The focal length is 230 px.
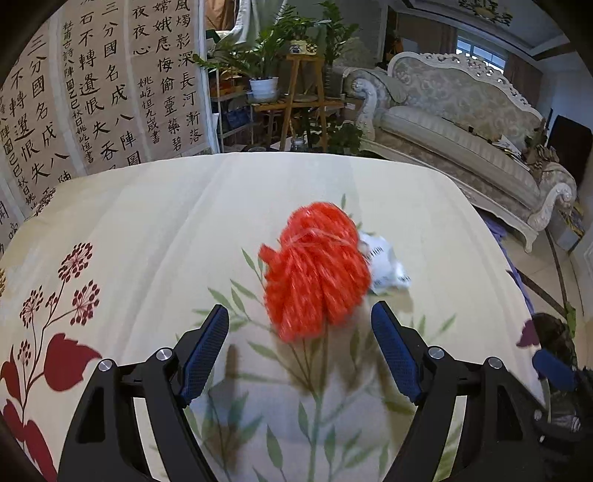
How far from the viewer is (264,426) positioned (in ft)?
0.294

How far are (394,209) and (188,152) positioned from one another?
1.023 metres

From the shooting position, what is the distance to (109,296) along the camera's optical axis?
0.130 meters

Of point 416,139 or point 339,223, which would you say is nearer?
point 339,223

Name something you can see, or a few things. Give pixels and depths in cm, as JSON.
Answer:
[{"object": "floral tablecloth", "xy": [148, 230], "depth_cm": 17.9}]

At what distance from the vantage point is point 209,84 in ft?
3.020

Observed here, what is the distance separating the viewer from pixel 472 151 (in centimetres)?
101.8

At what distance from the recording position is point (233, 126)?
1.249 metres

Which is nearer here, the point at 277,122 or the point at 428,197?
the point at 428,197

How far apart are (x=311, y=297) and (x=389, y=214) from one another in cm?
13.8

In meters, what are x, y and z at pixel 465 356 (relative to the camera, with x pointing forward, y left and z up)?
(0.111, -0.112, -0.072)

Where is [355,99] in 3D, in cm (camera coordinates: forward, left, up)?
(140.6, -42.1, 112.6)

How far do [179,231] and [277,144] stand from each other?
4.641ft

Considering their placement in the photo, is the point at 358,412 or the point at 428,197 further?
the point at 428,197

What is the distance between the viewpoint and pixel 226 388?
10.2 cm

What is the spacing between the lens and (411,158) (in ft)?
4.428

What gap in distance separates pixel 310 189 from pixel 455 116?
2021mm

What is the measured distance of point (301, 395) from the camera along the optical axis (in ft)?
0.336
